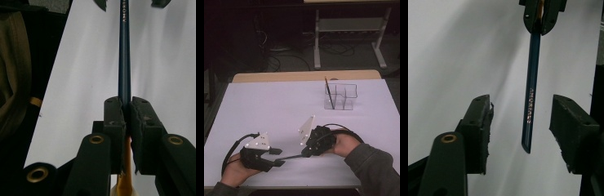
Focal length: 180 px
Could you estimate how far the spot at pixel (92, 156) is from the camera?
2.5 inches
In terms of distance from the camera, by what margin does the spot at pixel (19, 92) exceed the spot at pixel (84, 47)?
3.2 inches
the depth at the spot at pixel (146, 112)?
3.4 inches
depth of the spot at pixel (11, 28)
11.7 inches
Which is closest to the camera between the spot at pixel (180, 144) and the spot at pixel (76, 53)?
The spot at pixel (180, 144)
